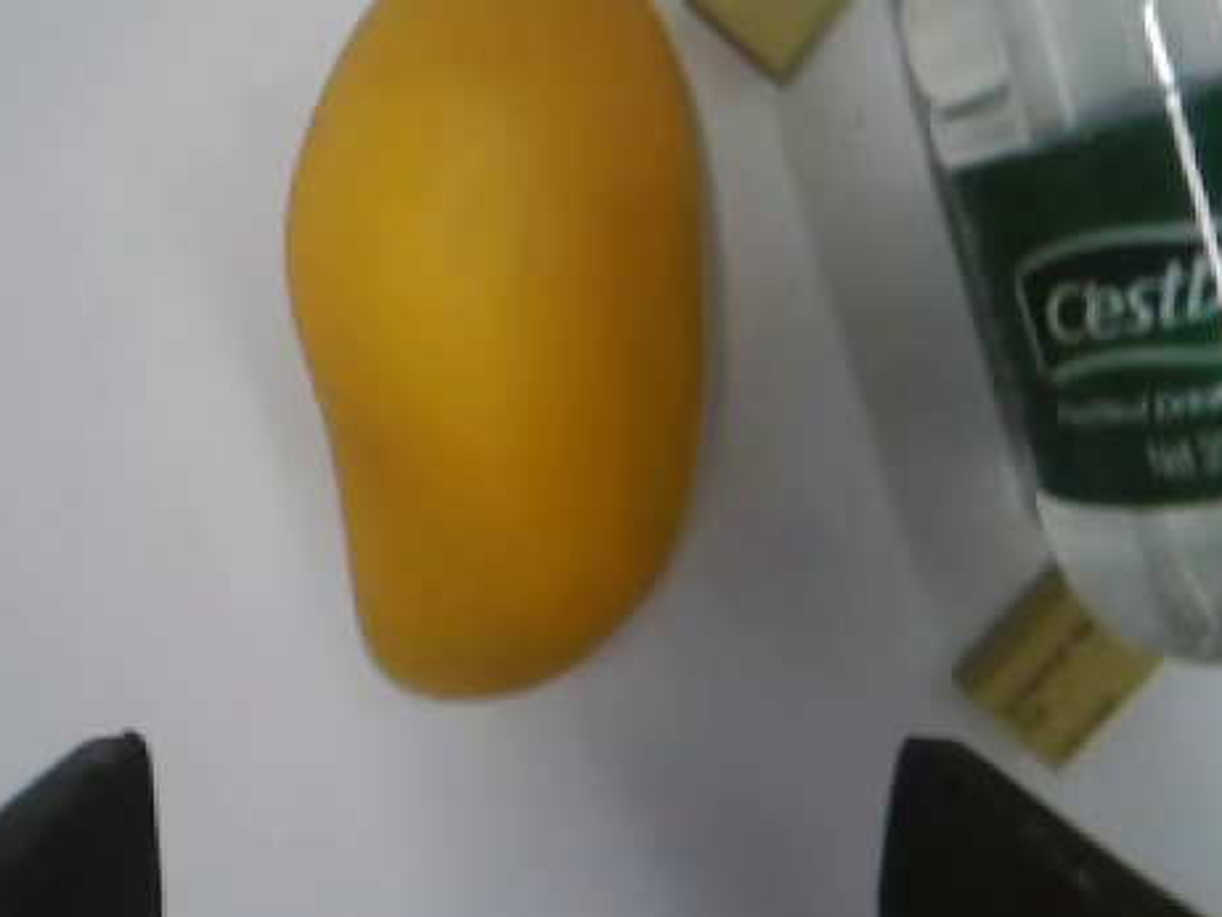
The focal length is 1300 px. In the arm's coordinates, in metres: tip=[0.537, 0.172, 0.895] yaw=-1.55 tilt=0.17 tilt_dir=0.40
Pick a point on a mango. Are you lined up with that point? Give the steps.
Mango: pixel (499, 303)
Spot straight below the gripper: (534, 598)
Error right in the picture: about -0.005 m
Error up in the picture: about 0.043 m
Picture right, in the arm's axes = (cos(yaw), sin(yaw)) = (cos(-1.55), sin(-1.55)) = (0.021, -1.000)
Picture up, in the arm's axes = (-sin(yaw), cos(yaw)) = (1.000, 0.021)
Move = error right * picture right + error up * picture up = -0.005 * (0.021, -1.000) + 0.043 * (1.000, 0.021) = (0.043, 0.006) m
Target = tip + move = (0.537, 0.172) + (0.043, 0.006) = (0.580, 0.178) m
Length of the move = sqrt(0.043^2 + 0.006^2) = 0.043 m
Lined up (within 0.02 m)? 0.043 >= 0.02, so no
